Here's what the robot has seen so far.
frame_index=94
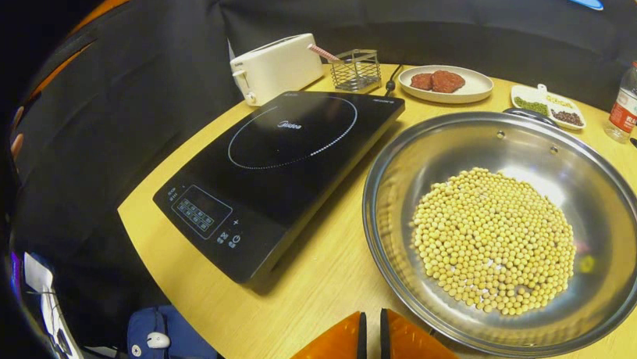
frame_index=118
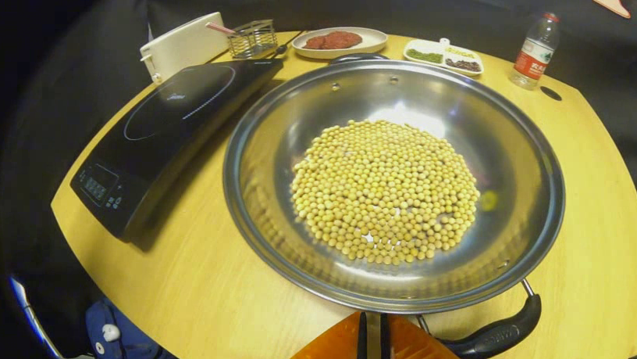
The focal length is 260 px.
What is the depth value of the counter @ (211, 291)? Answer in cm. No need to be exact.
18 cm.

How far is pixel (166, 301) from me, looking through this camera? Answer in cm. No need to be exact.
18 cm.

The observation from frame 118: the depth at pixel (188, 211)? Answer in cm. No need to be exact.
24 cm.

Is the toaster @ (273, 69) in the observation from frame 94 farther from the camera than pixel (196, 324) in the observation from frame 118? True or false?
True.

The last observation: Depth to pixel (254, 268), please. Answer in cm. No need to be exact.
19 cm.

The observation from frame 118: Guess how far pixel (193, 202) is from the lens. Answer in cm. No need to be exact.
25 cm.

